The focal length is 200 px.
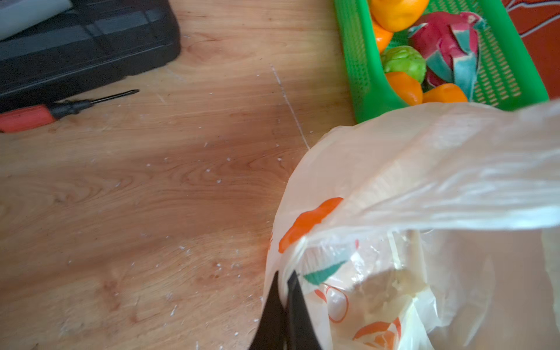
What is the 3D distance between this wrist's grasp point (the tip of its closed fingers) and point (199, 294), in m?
0.149

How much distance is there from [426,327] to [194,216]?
0.252 metres

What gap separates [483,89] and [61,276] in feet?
1.900

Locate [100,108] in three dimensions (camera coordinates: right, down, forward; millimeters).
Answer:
(-216, -65, 229)

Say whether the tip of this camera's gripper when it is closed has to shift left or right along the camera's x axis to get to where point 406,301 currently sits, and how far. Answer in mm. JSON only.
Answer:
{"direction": "right", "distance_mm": 116}

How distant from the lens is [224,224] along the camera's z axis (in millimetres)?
220

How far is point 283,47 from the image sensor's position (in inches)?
12.51

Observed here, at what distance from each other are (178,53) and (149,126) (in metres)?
0.104

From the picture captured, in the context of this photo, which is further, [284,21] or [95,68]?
[284,21]

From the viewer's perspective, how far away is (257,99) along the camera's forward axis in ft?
0.914

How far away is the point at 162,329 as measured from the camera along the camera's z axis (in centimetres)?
18.2

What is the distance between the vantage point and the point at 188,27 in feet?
0.950

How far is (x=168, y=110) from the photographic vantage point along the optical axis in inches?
9.68

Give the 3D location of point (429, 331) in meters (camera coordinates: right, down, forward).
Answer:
(0.136, 0.144, 0.185)

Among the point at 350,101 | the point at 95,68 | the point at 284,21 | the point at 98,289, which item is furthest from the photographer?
the point at 284,21

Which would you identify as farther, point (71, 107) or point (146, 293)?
point (71, 107)

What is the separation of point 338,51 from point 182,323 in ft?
1.344

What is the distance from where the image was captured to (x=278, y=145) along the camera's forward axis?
0.866ft

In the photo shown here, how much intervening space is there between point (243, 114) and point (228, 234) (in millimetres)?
145

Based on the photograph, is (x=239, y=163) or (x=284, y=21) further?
(x=284, y=21)

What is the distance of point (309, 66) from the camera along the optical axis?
318 millimetres

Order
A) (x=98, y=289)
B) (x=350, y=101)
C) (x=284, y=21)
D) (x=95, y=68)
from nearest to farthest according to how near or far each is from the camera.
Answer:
1. (x=98, y=289)
2. (x=95, y=68)
3. (x=350, y=101)
4. (x=284, y=21)

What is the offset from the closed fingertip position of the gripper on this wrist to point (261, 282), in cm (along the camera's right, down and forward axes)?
(-2.4, 6.4, 11.7)

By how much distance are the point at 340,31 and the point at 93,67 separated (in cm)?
35.0

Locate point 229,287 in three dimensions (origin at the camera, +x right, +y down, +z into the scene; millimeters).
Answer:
(-58, 115, 204)

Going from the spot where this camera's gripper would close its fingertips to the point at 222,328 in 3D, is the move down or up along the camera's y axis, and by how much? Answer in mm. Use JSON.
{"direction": "down", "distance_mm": 96}

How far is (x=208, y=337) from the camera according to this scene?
0.617 ft
